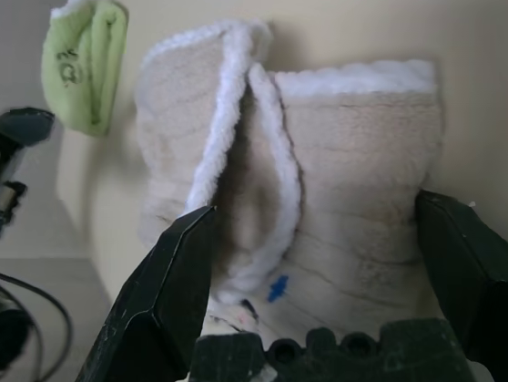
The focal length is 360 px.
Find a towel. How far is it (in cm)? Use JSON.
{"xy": [85, 39], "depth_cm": 35.1}
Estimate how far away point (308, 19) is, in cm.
16.3
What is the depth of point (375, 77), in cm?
11.1
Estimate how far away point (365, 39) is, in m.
0.14
